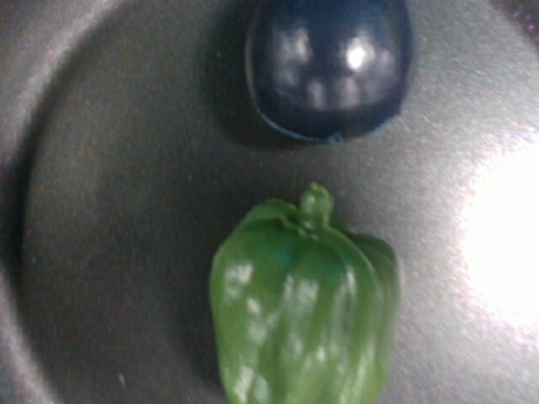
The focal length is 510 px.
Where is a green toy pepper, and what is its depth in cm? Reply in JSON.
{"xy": [304, 304], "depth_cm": 11.2}
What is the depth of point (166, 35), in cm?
15.6
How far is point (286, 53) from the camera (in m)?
0.122
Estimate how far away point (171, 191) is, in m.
0.156
